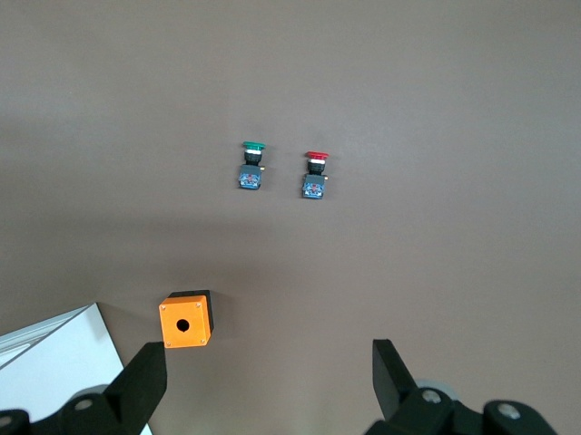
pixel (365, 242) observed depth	63.5 cm
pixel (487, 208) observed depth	62.6 cm
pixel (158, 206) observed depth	62.5 cm
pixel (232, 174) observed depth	61.7 cm
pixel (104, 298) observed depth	64.8 cm
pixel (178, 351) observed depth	66.4 cm
